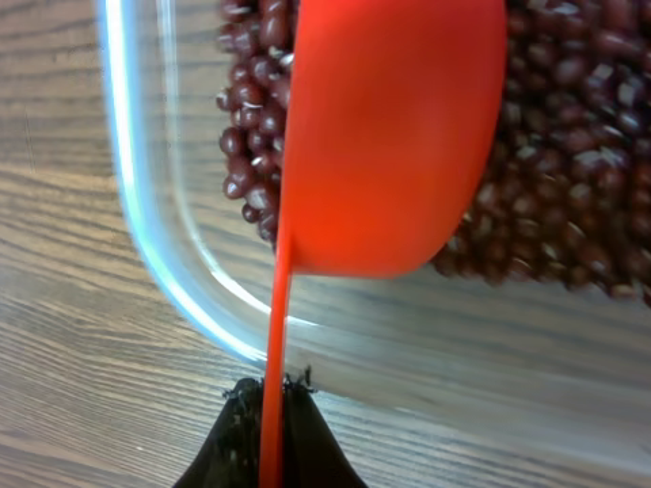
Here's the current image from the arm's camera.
From the camera's point of view, is the surface at (x=517, y=416) or the surface at (x=541, y=247) farther away? the surface at (x=517, y=416)
camera to the surface at (x=200, y=433) distance pls
Report lengths in mm. No need to be exact. Don't use digits. two hundred two millimetres
How far is the surface at (x=573, y=29) from where the picture was taken, in mm? No need to be exact. Don't use digits. one hundred four millimetres
How far away from the viewer does the surface at (x=342, y=350) sit, in mm? No need to be exact. Don't use digits. one hundred sixty-nine millimetres
In this photo, does the surface at (x=267, y=457) lie less than 30 millimetres from the point the shot was taken from? Write 1 for yes and 0 for no. 0
distance camera the surface at (x=509, y=222)
Report lengths in mm. No need to be exact. Don't use digits. one hundred sixteen millimetres
How far do you reckon the surface at (x=517, y=416) is from the surface at (x=342, y=350), in mm? No need to be exact. Don't use digits. sixty-three millimetres
